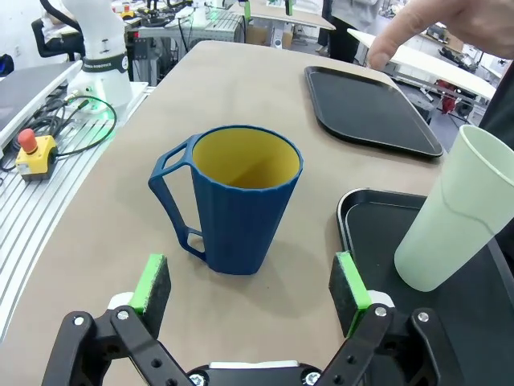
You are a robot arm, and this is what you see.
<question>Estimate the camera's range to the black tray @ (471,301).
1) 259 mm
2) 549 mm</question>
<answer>1</answer>
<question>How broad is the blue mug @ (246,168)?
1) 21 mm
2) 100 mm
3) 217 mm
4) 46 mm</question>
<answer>2</answer>
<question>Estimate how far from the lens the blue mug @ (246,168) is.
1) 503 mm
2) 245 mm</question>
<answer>2</answer>
